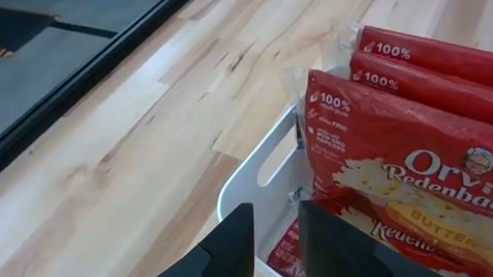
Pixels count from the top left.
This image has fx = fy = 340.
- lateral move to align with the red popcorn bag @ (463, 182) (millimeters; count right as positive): 91
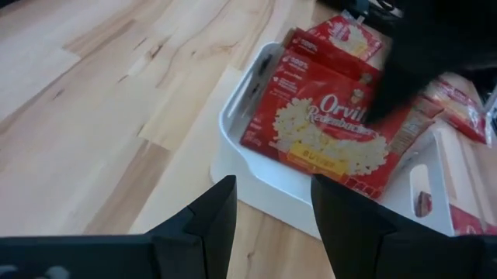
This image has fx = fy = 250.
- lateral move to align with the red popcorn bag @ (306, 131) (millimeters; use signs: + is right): 46
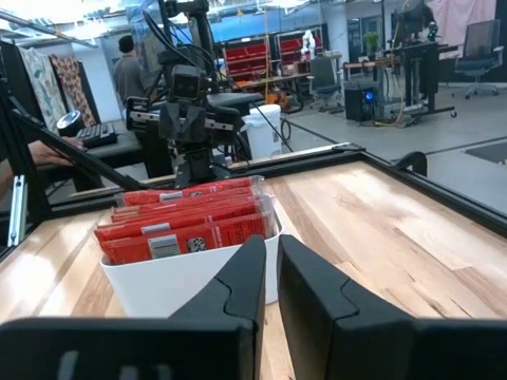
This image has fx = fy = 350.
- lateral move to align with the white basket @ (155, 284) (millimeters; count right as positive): -101
